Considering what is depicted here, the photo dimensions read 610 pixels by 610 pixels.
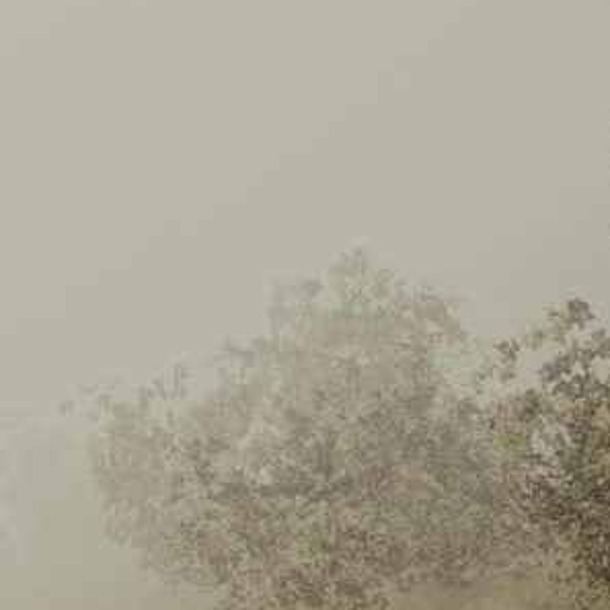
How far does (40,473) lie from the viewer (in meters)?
30.6

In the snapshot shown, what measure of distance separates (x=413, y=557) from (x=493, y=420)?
4.85 metres

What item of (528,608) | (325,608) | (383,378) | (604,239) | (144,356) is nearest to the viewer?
(325,608)

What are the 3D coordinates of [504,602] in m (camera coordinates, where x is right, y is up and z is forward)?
(3.38, -5.02, 10.43)

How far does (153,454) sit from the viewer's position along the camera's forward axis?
1553 cm

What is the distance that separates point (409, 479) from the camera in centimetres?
1134

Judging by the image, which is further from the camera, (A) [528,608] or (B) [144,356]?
(B) [144,356]

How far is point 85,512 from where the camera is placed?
100 ft

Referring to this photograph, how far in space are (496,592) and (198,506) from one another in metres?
5.52

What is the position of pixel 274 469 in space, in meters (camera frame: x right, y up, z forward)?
(-0.43, -2.74, 10.84)

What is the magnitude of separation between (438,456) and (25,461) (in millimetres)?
25399

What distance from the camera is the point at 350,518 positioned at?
8.99m

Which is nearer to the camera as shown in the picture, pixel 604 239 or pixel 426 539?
pixel 426 539

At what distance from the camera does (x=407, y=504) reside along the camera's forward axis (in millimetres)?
10905

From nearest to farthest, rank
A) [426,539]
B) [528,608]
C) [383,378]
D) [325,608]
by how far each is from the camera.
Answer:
1. [325,608]
2. [528,608]
3. [426,539]
4. [383,378]

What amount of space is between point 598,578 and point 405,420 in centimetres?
450

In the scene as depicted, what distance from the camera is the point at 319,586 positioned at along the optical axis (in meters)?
9.21

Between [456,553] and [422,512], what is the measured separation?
3.06 feet
